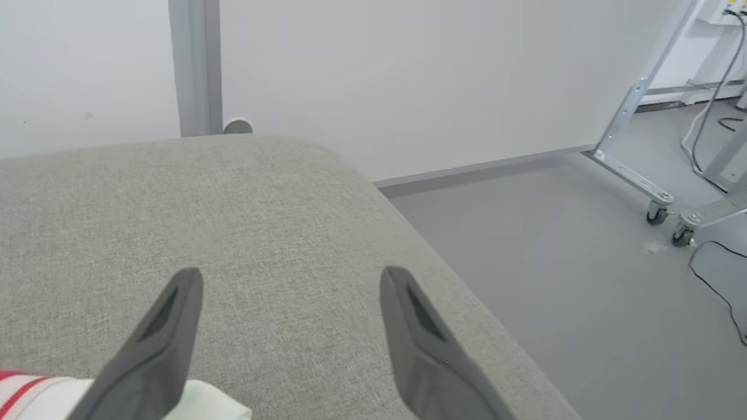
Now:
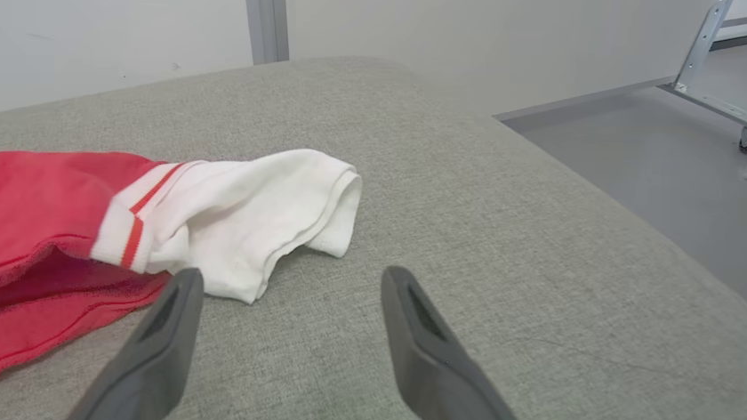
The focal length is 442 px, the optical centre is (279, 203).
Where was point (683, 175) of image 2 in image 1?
[593, 244]
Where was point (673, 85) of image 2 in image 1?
[593, 152]
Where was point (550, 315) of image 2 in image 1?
out of view
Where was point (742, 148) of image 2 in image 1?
[649, 219]
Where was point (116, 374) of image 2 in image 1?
on the gripper
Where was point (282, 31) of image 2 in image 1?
[214, 81]
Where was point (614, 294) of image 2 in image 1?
out of view
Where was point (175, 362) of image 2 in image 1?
on the gripper
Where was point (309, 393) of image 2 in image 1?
out of view
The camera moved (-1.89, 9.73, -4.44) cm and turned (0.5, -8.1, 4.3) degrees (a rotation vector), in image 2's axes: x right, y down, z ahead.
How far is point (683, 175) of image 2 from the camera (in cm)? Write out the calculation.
In image 1: (593, 244)
Lens distortion: too large to triangulate
Depth ≈ 87.2 cm
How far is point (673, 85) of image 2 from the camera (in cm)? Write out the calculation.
In image 1: (593, 152)
Lens distortion: too large to triangulate
Depth ≈ 102.2 cm
